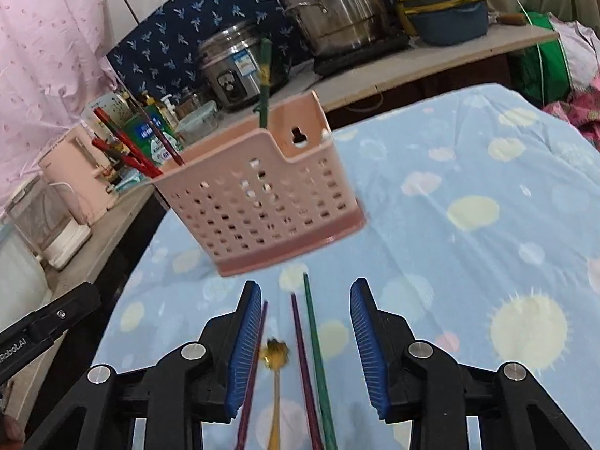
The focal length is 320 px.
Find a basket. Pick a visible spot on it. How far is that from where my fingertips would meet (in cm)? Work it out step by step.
Where the fingertips would meet: pixel (307, 299), depth ≈ 12.9 cm
Basket: pixel (261, 198), depth ≈ 31.2 cm
Forward = object depth − fingertip depth = 31.2 − 12.9 = 18.3 cm
Right of the fingertips ≈ -4.4 cm
Down from the fingertips ≈ -4.9 cm
Total distance = √(forward² + right² + down²) = √(18.3² + (-4.4)² + (-4.9)²) = 19.4 cm
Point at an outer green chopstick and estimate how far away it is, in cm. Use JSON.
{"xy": [330, 441], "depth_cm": 17.7}
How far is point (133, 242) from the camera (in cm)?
74.6
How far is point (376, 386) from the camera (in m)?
0.074
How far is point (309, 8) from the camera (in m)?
0.713
